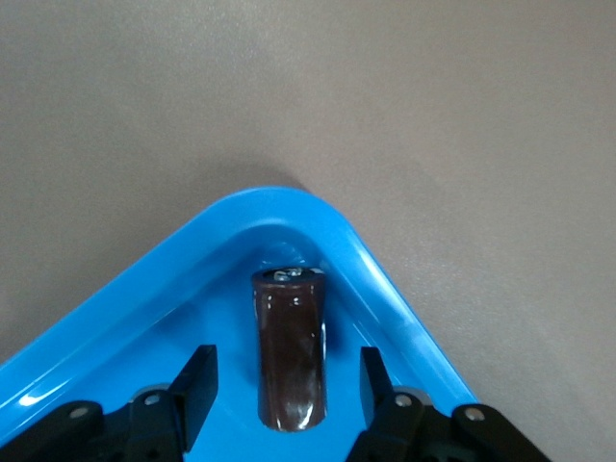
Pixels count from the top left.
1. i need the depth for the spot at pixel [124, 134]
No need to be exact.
153 mm
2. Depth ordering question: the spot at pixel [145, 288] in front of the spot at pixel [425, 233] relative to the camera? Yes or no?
yes
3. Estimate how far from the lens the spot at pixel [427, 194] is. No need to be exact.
161 mm
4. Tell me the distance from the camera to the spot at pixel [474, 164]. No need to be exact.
160 mm
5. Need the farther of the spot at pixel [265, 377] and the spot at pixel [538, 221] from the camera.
the spot at pixel [538, 221]
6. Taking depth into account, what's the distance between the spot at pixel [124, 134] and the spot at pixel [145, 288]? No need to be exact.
69 mm
